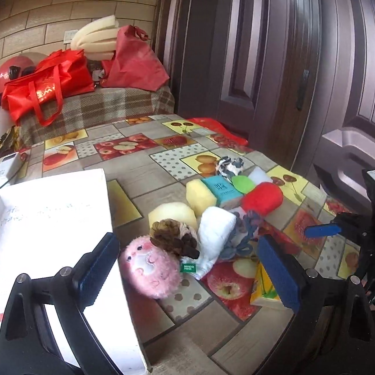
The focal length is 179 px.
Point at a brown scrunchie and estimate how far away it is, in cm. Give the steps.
Location: (174, 235)
Edges: (152, 224), (197, 249)
Size in pixels = √((197 - 152)² + (249 - 224)²) = 51 px
Physical size ≈ 5.2 cm
Distance from the camera = focal length × physical size / size in pixels = 179 × 5.2 / 51 = 18.3 cm
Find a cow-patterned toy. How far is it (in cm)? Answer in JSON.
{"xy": [228, 166], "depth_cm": 33.3}
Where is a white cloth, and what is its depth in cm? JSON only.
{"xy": [216, 231], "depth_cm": 18.6}
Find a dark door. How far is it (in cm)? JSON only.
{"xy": [247, 72], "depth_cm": 65.7}
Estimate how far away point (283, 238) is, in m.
0.251
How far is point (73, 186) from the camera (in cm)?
26.7
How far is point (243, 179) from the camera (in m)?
0.314
